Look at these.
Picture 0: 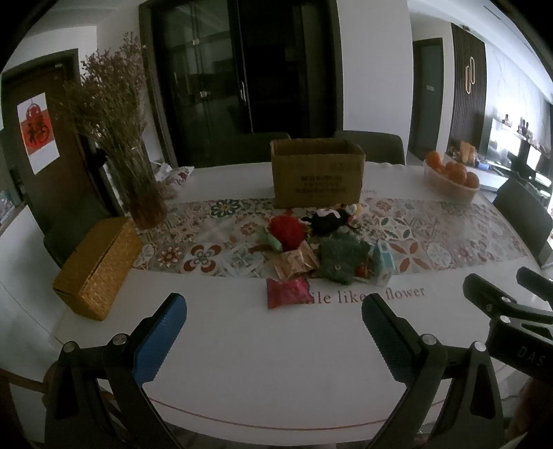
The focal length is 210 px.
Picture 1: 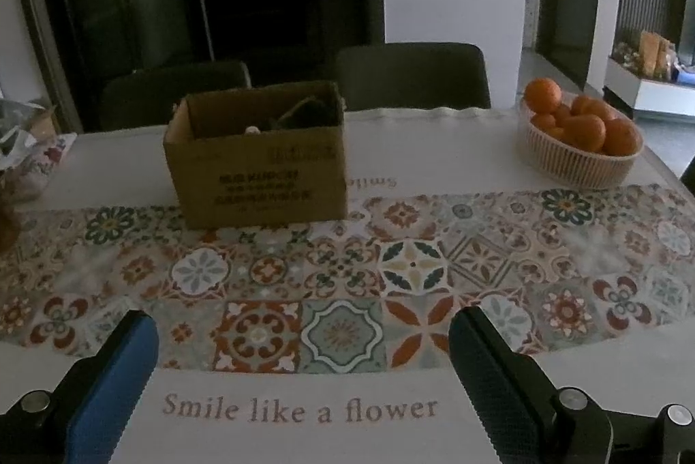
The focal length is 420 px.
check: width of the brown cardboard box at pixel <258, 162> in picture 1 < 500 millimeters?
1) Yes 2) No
1

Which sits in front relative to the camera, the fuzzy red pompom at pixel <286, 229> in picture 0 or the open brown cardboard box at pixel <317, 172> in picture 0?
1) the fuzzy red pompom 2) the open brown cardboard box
1

